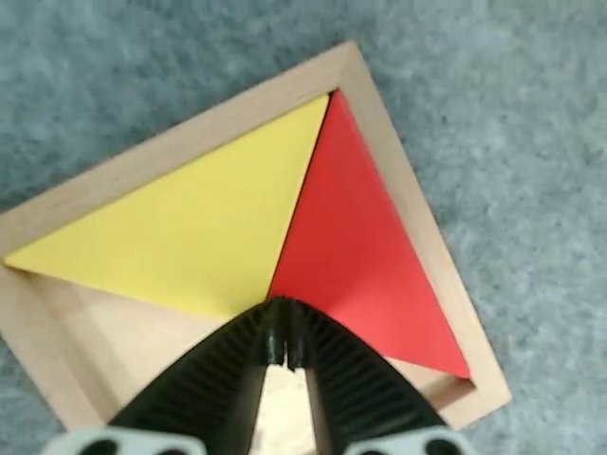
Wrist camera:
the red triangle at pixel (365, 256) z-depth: 0.12 m
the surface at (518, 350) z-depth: 0.14 m
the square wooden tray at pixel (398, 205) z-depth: 0.12 m
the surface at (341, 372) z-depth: 0.09 m
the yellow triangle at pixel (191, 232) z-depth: 0.12 m
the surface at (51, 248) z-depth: 0.11 m
